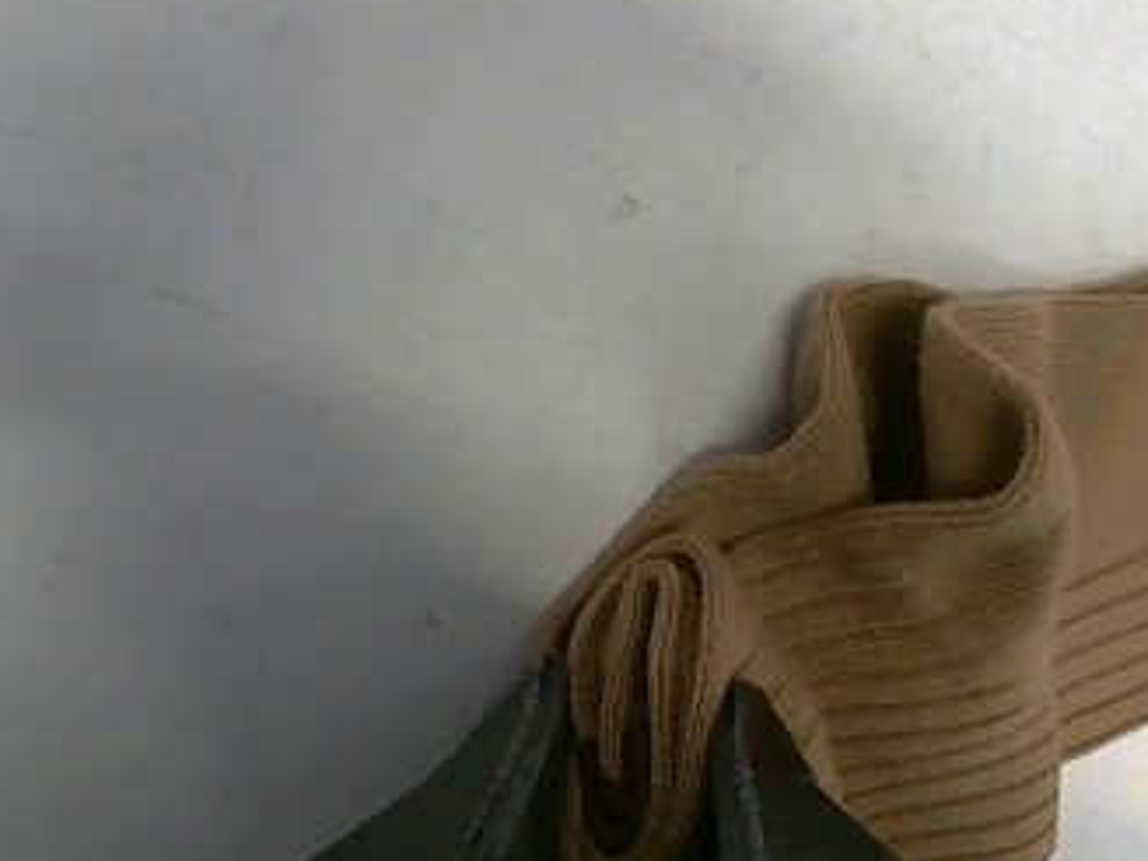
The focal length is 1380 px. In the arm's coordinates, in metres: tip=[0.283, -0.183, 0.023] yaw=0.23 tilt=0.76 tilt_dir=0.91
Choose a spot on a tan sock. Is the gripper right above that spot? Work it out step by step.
Tan sock: at (1044, 516)
Going straight down, the gripper lands at: (647, 707)
Error right in the picture ~ 0.050 m
Error up in the picture ~ 0.014 m
Picture right, in the arm's axes = (cos(yaw), sin(yaw)) = (cos(0.23), sin(0.23)) = (0.974, 0.228)
Picture up, in the arm's axes = (-sin(yaw), cos(yaw)) = (-0.228, 0.974)
Move = error right * picture right + error up * picture up = 0.050 * (0.974, 0.228) + 0.014 * (-0.228, 0.974) = (0.046, 0.025) m
Goal = tip + move = (0.283, -0.183) + (0.046, 0.025) = (0.329, -0.158) m
Distance to move = sqrt(0.046**2 + 0.025**2) = 0.052 m
Lined up (within 0.02 m)? 0.052 >= 0.02, so no
